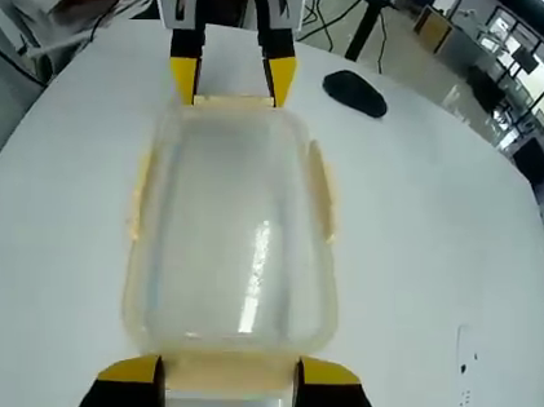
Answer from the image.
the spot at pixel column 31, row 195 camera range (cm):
18.6
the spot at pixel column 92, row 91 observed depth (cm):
26.7
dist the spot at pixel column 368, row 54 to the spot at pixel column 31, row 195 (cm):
260.8
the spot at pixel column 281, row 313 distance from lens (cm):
17.3
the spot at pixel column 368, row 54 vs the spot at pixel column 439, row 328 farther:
spot at pixel column 368, row 54
